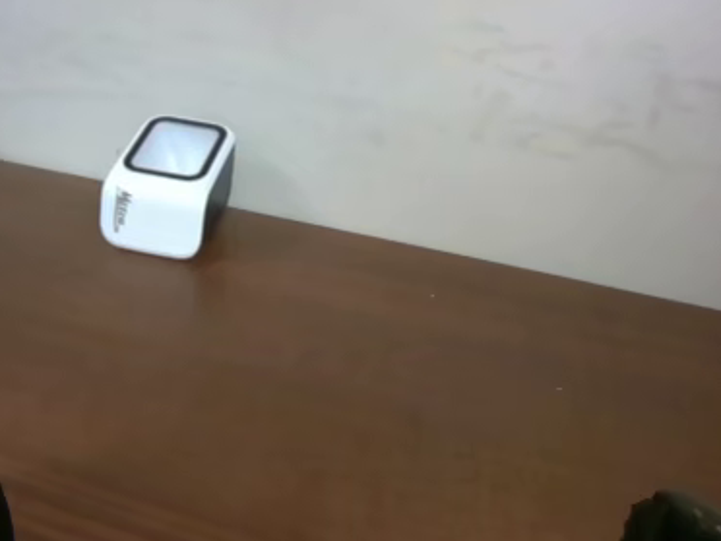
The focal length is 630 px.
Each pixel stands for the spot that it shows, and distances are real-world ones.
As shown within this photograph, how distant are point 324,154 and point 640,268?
0.32 metres

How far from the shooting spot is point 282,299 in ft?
1.64

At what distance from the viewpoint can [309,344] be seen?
0.45 m

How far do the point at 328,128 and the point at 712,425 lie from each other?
39.5 cm

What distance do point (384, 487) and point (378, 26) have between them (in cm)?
39.4

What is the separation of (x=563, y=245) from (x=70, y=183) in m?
0.50

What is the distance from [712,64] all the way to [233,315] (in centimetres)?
42.7

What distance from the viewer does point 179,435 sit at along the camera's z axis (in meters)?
0.35

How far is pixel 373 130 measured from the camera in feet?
1.96

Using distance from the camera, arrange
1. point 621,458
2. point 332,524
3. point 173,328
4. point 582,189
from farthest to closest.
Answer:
point 582,189
point 173,328
point 621,458
point 332,524

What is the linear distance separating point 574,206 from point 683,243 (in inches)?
4.04

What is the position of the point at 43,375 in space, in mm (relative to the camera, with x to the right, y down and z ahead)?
(-196, 65, 372)

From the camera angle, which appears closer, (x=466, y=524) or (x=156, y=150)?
(x=466, y=524)

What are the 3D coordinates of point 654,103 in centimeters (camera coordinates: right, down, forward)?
(24.3, -13.8, 54.8)

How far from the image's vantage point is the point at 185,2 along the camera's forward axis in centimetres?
57.2

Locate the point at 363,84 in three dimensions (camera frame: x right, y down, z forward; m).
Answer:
(0.002, -0.168, 0.579)

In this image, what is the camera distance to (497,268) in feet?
2.03

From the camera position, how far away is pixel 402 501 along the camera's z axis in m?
0.33

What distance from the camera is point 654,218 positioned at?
23.21 inches

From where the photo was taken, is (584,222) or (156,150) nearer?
(156,150)

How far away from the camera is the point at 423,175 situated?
0.61 metres

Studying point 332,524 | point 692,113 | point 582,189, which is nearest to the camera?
point 332,524

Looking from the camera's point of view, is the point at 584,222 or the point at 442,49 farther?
the point at 584,222
